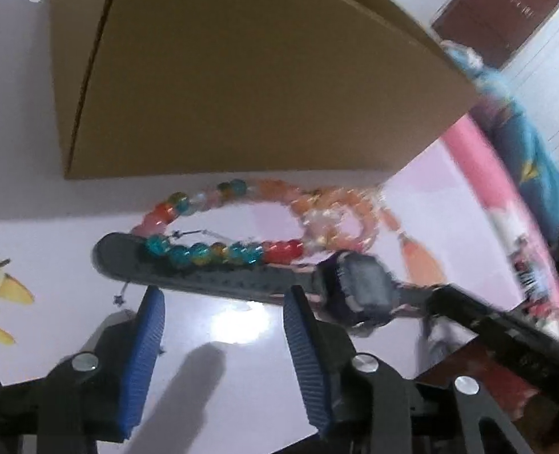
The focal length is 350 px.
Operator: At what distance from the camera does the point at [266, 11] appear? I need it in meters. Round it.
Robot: about 0.10 meters
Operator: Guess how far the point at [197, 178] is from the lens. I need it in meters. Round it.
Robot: about 0.18 meters
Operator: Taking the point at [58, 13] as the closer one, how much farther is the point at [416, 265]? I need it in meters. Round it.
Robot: about 0.11 meters
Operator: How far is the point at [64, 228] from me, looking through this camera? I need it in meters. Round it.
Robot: about 0.12 meters
